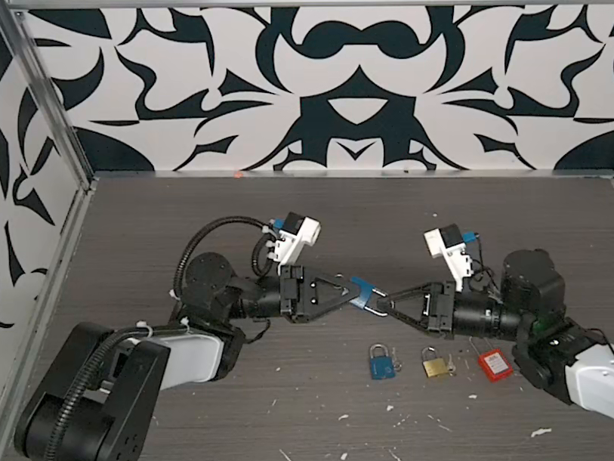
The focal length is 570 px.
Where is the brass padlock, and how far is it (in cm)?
(433, 365), 96.4 cm
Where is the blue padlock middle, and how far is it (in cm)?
(383, 366), 95.0 cm
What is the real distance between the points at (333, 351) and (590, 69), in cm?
72.3
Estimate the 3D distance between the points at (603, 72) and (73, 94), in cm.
102.9
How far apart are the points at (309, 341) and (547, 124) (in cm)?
67.6
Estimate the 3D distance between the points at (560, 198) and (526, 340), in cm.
68.1
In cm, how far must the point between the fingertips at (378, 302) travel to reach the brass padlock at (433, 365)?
26.0
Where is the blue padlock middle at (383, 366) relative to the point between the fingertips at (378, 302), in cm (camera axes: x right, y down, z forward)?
2.3, 12.8, 18.5
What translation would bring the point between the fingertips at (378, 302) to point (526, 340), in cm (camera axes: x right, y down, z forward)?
16.2, 3.2, -10.1
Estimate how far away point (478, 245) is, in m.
0.753
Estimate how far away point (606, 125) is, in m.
1.195
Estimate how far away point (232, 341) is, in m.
0.738
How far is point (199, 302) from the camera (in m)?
0.679
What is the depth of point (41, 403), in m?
0.500
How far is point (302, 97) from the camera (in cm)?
114.6
